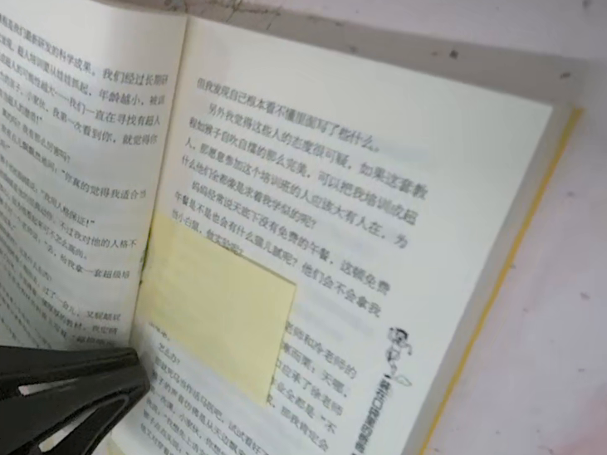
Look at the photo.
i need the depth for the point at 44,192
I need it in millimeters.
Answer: The z-distance from the camera to the point at 44,192 is 228mm.
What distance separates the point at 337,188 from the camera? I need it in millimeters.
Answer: The camera is separated from the point at 337,188 by 210mm.
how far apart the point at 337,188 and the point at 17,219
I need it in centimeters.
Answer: The point at 337,188 and the point at 17,219 sit about 14.7cm from each other.
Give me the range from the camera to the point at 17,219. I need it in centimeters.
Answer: The distance from the camera to the point at 17,219 is 24.2cm.
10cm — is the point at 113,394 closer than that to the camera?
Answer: No
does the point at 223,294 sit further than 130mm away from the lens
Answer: Yes
